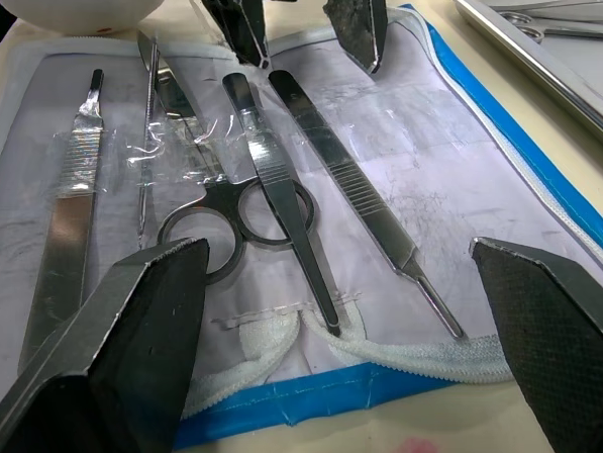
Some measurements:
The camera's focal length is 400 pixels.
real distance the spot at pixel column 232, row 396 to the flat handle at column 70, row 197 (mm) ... 78
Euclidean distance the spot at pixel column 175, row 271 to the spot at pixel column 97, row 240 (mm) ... 48
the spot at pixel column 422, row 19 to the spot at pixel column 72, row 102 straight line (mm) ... 169
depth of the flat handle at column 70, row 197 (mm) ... 118
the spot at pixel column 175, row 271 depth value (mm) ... 78
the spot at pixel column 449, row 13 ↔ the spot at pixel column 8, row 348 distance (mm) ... 265
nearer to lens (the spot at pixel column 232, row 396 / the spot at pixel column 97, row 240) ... spot at pixel column 232, row 396
